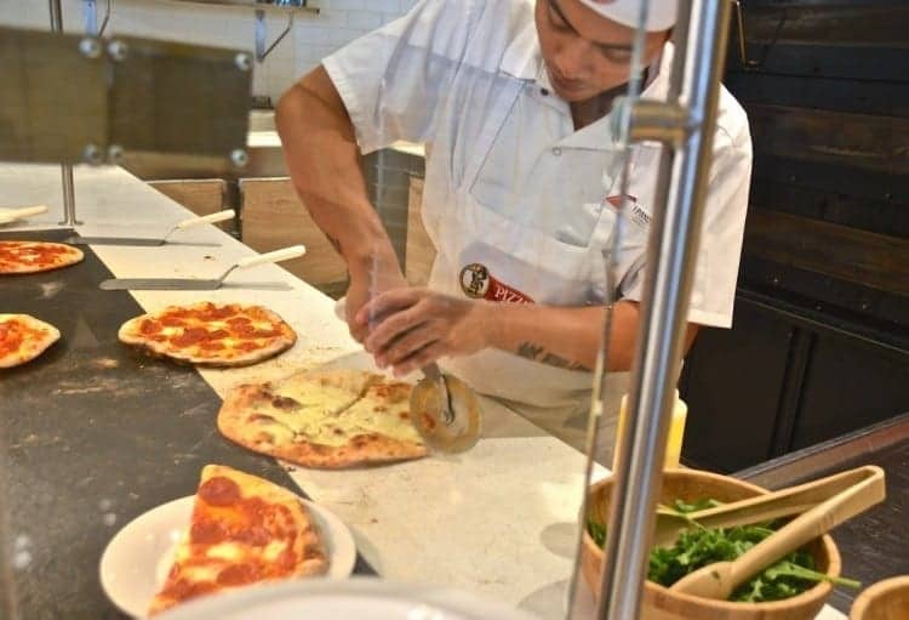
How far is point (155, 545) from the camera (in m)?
0.718
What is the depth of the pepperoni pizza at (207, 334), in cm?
128.1
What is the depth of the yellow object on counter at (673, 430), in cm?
81.7
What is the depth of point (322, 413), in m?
1.026
